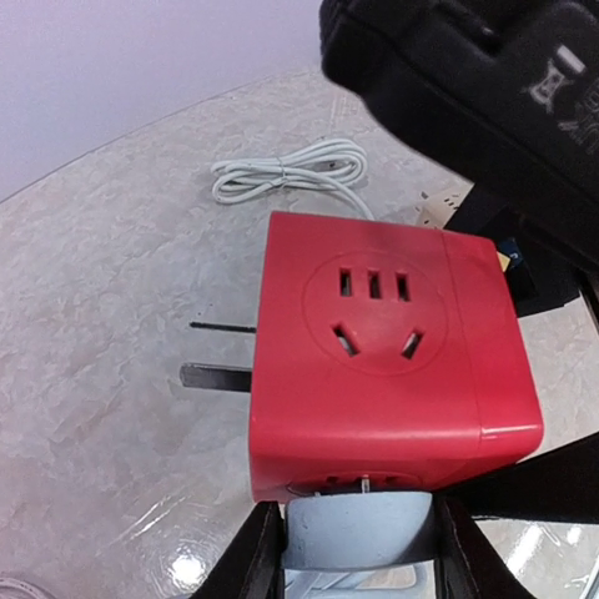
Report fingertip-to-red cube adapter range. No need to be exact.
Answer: Roughly 4 cm
